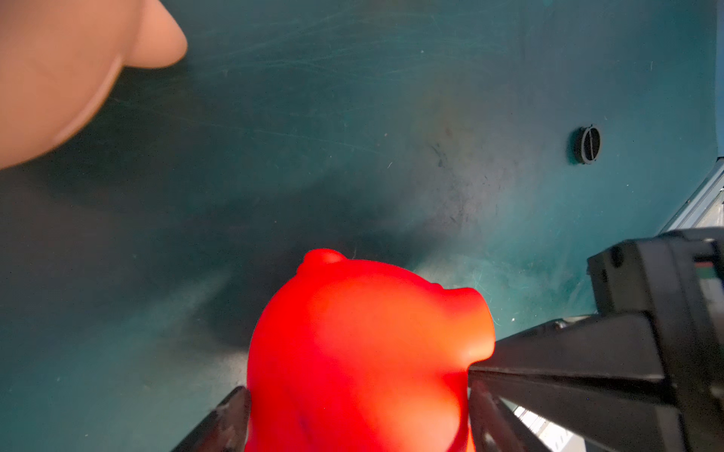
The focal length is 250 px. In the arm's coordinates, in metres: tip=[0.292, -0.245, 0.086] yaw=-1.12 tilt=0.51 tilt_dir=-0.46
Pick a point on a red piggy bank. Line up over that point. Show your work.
Red piggy bank: pixel (364, 344)
Going straight down, the gripper lands at: (358, 378)
Offset right in the picture ≈ 0.000 m
Offset up in the picture ≈ 0.014 m
Picture right, in the arm's axes = (cos(yaw), sin(yaw)) = (cos(-1.12), sin(-1.12)) = (0.436, -0.900)
Picture up, in the arm's axes = (-sin(yaw), cos(yaw)) = (0.900, 0.436)
Move = offset right * picture right + offset up * picture up = 0.000 * (0.436, -0.900) + 0.014 * (0.900, 0.436) = (0.013, 0.006) m
Goal = tip + move = (0.292, -0.245) + (0.013, 0.006) = (0.305, -0.239) m
Distance to move = sqrt(0.013^2 + 0.006^2) = 0.014 m
Lined up already (within 0.02 m)? 0.014 < 0.02, so yes
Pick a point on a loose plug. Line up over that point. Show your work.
Loose plug: pixel (587, 144)
Going straight down, the gripper lands at: (358, 378)
Offset right in the picture ≈ 0.276 m
Offset up in the picture ≈ 0.106 m
Picture right, in the arm's axes = (cos(yaw), sin(yaw)) = (cos(-1.12), sin(-1.12)) = (0.436, -0.900)
Picture up, in the arm's axes = (-sin(yaw), cos(yaw)) = (0.900, 0.436)
Move = offset right * picture right + offset up * picture up = 0.276 * (0.436, -0.900) + 0.106 * (0.900, 0.436) = (0.216, -0.202) m
Goal = tip + move = (0.292, -0.245) + (0.216, -0.202) = (0.508, -0.447) m
Distance to move = sqrt(0.216^2 + (-0.202)^2) = 0.296 m
Lined up already (within 0.02 m)? 0.296 >= 0.02, so no
